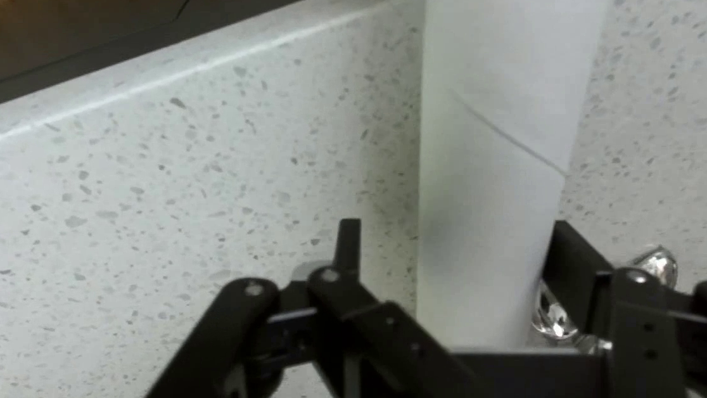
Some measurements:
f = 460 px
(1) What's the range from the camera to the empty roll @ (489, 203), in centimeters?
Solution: 14.0
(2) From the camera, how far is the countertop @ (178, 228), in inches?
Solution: 6.9
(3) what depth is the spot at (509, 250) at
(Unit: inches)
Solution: 5.8
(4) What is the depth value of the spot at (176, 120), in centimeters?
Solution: 15.1
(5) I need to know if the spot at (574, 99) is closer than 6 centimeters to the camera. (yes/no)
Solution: no
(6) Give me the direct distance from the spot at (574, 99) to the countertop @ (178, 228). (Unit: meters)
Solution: 0.141
